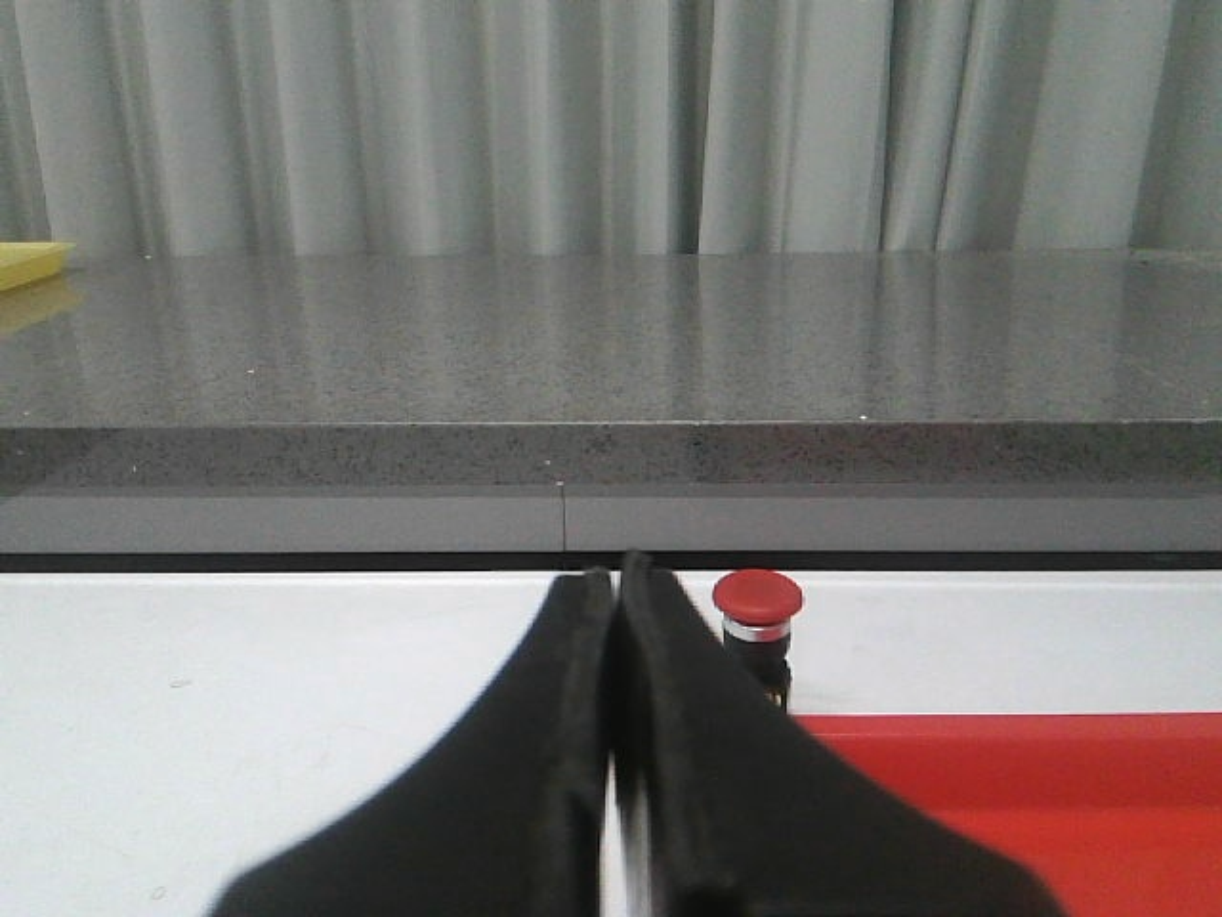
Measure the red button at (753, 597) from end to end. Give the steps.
Actual size ~ 3.7 cm
Edge pixels: (713, 597), (802, 597)
Size in the image = 802 - 713 = 89 px
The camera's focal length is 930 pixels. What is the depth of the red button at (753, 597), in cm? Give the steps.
Distance from the camera = focal length * actual size / size in the image = 930 * 3.7 / 89 = 38.7 cm
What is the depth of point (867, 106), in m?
1.079
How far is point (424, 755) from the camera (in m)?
0.077
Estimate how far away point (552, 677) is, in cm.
9.3
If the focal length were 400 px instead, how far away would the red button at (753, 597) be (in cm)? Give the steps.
Distance from the camera = focal length * actual size / size in the image = 400 * 3.7 / 89 = 16.6 cm
